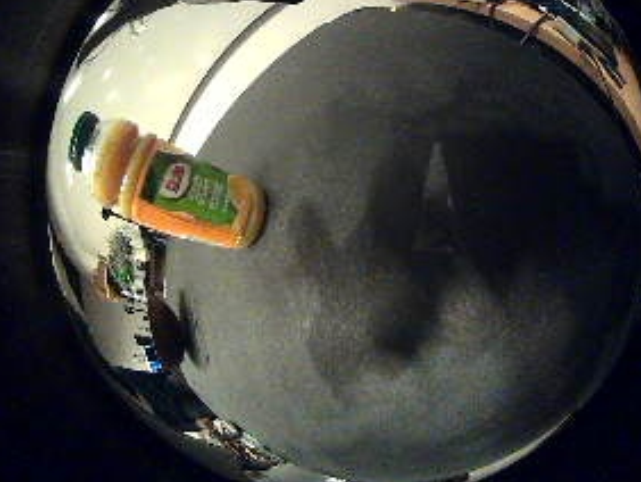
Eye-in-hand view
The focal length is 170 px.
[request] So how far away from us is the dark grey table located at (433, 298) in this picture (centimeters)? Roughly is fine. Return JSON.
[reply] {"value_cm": 8}
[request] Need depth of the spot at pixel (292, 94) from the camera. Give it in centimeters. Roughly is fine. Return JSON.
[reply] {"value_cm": 20}
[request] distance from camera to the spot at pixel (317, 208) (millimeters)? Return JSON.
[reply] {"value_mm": 132}
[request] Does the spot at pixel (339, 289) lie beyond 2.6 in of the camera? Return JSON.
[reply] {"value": true}
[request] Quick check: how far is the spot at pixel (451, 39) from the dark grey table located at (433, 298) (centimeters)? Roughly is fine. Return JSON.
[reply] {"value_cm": 24}
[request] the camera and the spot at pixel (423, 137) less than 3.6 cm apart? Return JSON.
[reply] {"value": false}
